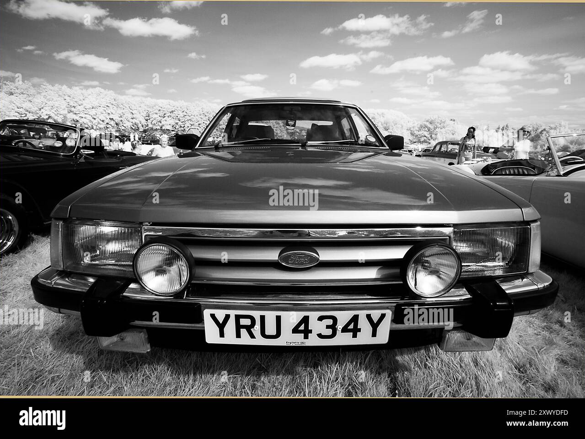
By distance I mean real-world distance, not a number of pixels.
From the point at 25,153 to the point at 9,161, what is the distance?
36 centimetres

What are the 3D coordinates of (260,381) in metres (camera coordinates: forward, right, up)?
(1.65, -0.15, -0.77)

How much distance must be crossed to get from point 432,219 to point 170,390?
1.37 metres

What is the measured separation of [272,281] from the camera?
4.07ft

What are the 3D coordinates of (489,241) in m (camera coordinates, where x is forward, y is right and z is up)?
(1.34, 0.76, -0.08)

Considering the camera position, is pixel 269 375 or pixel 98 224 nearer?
pixel 98 224

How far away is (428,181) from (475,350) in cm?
71

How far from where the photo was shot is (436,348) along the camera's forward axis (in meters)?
1.88

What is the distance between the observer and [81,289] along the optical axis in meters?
1.31

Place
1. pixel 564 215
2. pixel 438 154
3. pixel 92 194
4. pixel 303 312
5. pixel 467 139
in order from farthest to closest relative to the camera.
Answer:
pixel 438 154
pixel 467 139
pixel 564 215
pixel 92 194
pixel 303 312

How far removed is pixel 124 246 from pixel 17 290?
1976 mm

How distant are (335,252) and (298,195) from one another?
0.25m

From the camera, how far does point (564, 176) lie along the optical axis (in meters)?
2.88

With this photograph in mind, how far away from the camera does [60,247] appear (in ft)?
4.51

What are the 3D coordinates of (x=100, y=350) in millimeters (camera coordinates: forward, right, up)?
(1877, -1035, -707)

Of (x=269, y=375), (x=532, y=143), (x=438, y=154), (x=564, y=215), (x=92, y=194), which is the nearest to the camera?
(x=92, y=194)

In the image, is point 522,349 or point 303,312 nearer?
point 303,312

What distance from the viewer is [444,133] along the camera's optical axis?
2240 inches

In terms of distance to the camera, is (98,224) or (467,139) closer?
(98,224)

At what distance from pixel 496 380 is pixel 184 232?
1619mm

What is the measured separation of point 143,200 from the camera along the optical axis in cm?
132

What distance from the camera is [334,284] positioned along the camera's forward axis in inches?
48.8

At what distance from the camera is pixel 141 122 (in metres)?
45.6
